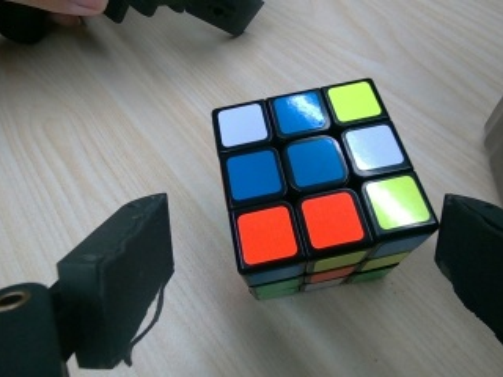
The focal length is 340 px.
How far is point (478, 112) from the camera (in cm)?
17.7
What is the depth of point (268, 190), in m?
0.099
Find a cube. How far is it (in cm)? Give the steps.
Pixel: (318, 184)
Edges: (226, 206), (412, 170)
Size in the image = √((412 − 226)² + (206 − 170)²) = 189 px
Physical size ≈ 5.5 cm
Distance = focal length × physical size ÷ size in the image = 340 × 5.5 ÷ 189 = 9.9 cm
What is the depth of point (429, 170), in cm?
16.3
